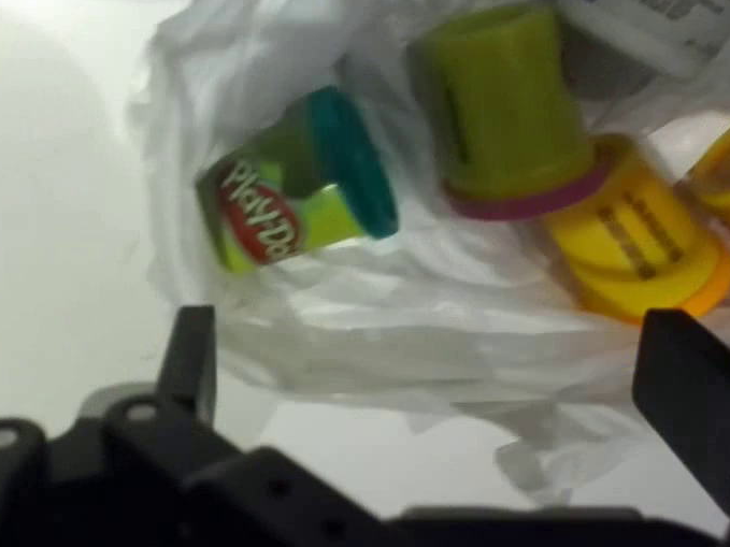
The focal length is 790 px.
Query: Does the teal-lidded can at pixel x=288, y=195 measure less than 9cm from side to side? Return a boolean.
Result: true
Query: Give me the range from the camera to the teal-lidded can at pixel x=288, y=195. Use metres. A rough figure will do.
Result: about 0.23m
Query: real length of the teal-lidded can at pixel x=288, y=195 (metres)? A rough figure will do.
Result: about 0.06m
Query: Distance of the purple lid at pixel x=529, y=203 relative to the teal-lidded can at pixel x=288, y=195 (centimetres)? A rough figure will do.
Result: about 7cm
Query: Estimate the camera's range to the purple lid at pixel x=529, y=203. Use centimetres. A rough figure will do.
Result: about 23cm
